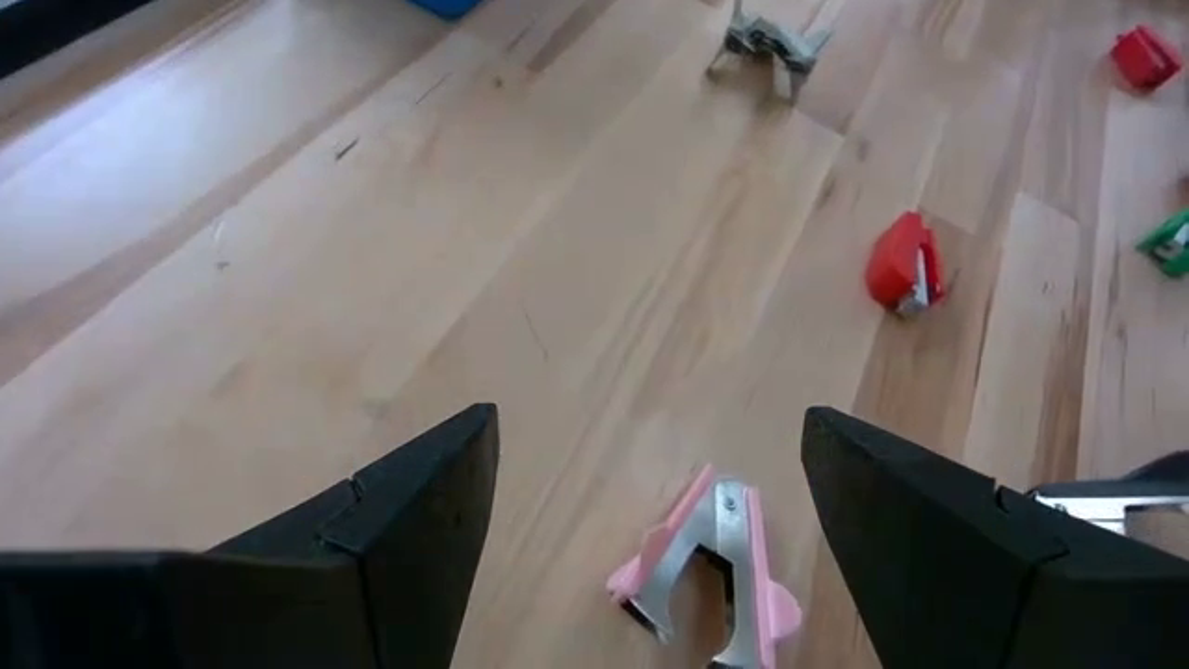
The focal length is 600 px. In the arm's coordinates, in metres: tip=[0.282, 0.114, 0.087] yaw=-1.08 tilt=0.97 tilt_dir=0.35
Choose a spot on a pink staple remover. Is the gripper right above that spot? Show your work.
Pink staple remover: pixel (738, 541)
Where the gripper would land: (574, 566)
Gap right in the picture: about 0.045 m
Gap up in the picture: about 0.006 m
Picture right, in the arm's axes = (cos(yaw), sin(yaw)) = (cos(-1.08), sin(-1.08)) = (0.471, -0.882)
Picture up, in the arm's axes = (-sin(yaw), cos(yaw)) = (0.882, 0.471)
Move = gap right * picture right + gap up * picture up = 0.045 * (0.471, -0.882) + 0.006 * (0.882, 0.471) = (0.026, -0.037) m
Goal = tip + move = (0.282, 0.114) + (0.026, -0.037) = (0.308, 0.077) m
Length of the move = sqrt(0.026^2 + (-0.037)^2) = 0.045 m
Lined up (within 0.02 m)? 0.045 >= 0.02, so no
